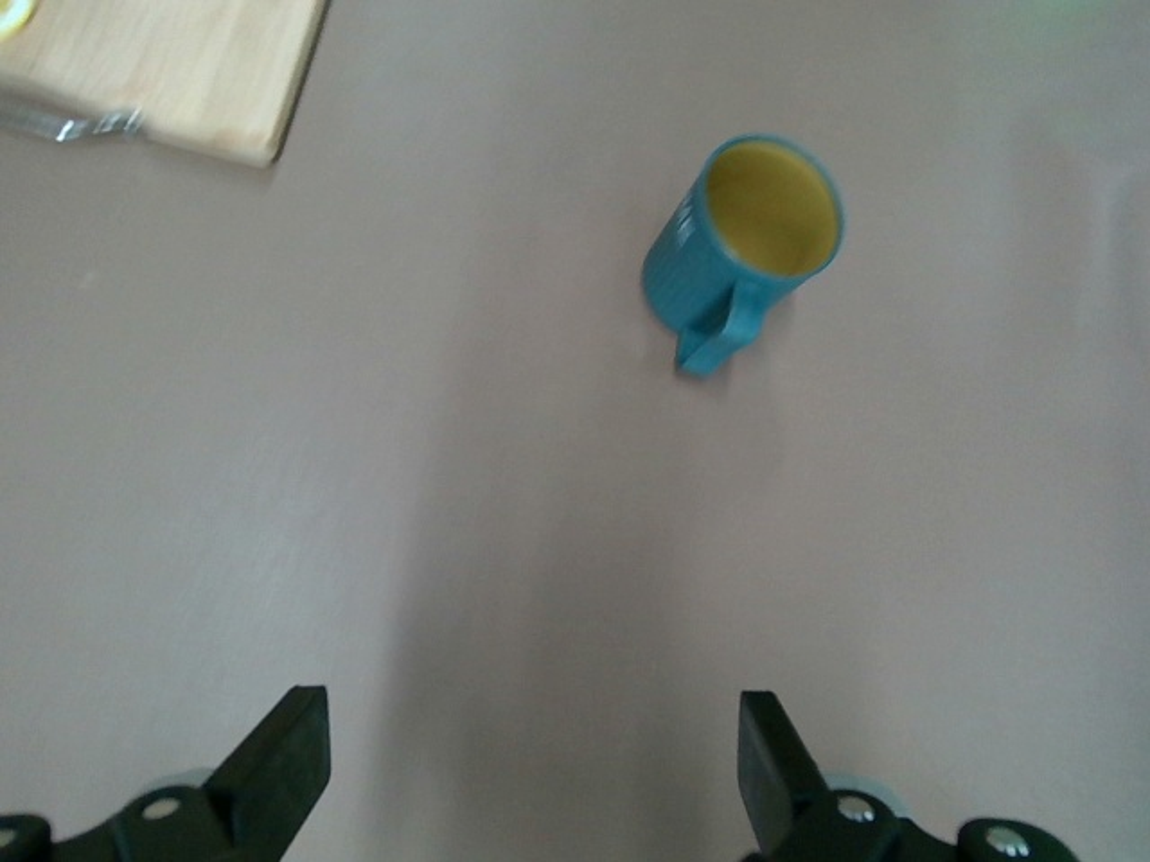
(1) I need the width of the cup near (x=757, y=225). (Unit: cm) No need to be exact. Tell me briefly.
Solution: Side to side, the width of the cup near (x=757, y=225) is about 7 cm.
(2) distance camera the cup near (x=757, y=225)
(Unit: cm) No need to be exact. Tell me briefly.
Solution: Seen from the camera, the cup near (x=757, y=225) lies at a depth of 39 cm.
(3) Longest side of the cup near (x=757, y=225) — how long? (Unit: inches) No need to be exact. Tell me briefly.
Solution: End to end, the cup near (x=757, y=225) spans about 5 in.
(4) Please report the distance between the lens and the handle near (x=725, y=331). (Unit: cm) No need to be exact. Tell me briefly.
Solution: The camera sees the handle near (x=725, y=331) at a depth of 35 cm.
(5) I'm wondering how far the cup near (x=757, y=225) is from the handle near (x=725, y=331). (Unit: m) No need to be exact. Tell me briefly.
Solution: The distance of the handle near (x=725, y=331) from the cup near (x=757, y=225) is about 0.08 m.
